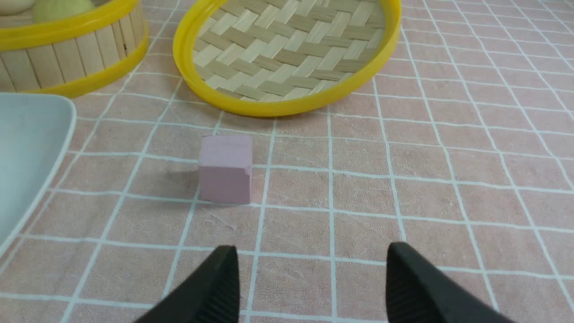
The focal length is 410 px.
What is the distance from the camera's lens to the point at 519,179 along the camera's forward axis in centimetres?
32.2

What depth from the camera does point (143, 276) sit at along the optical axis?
242 millimetres

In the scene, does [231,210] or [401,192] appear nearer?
[231,210]

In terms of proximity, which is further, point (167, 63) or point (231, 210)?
point (167, 63)

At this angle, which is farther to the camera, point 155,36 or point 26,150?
point 155,36

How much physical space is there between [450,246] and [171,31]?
384 millimetres

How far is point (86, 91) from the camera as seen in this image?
0.372 metres

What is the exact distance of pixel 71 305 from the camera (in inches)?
8.90

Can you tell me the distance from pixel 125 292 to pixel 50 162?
0.118 m

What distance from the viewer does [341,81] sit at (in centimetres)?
35.6

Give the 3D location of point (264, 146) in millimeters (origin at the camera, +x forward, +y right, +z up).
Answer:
(333, -25, 19)

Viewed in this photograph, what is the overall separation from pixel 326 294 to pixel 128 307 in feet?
0.365

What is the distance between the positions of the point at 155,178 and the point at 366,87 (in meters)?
0.224

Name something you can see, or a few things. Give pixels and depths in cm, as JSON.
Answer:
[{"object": "pink cube", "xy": [225, 169], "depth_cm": 26.5}]

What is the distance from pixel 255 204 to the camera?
287mm

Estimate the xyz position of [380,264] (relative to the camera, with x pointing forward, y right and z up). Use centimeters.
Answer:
(25.7, 5.4, -6.0)

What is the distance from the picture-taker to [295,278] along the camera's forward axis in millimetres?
246

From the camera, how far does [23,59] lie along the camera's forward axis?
32.7 cm
